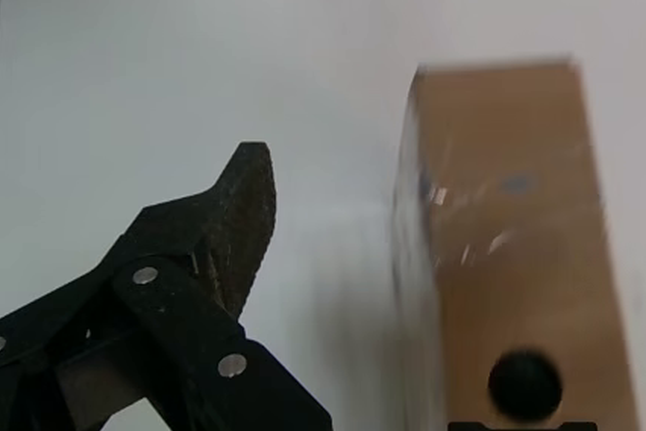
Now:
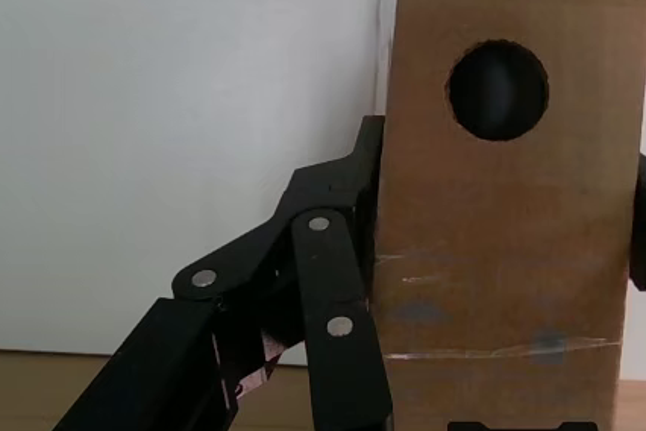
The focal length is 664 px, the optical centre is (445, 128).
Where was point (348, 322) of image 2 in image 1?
on the gripper
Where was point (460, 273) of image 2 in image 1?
out of view
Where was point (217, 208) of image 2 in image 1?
out of view
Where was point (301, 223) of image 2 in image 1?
on the gripper
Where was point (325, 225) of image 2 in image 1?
on the gripper
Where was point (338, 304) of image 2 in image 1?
on the gripper
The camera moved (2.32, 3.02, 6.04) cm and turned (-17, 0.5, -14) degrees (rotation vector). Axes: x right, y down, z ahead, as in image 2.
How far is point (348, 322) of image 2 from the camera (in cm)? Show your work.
Same point in image 1: it moves with the camera, so can't triangulate
Depth by eye ≈ 9.3 cm
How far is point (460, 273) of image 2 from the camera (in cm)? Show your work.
Same point in image 1: out of view, so can't triangulate
Depth by eye ≈ 13.2 cm
